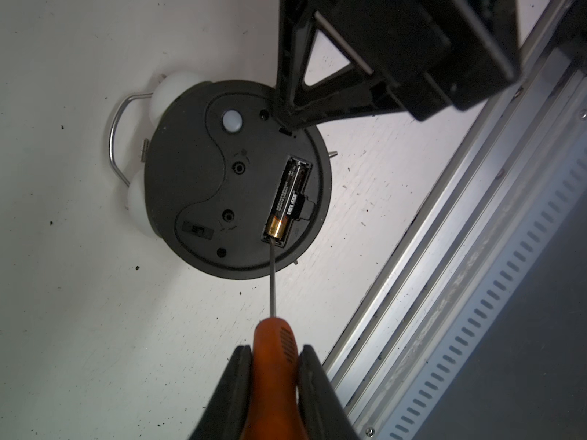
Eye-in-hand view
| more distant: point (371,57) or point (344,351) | point (344,351) |
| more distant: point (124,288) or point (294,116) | point (124,288) |
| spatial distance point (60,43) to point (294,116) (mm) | 184 |
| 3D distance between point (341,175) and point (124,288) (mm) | 210 |
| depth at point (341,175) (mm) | 220 |
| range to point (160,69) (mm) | 180 |
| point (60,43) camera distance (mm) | 165 |
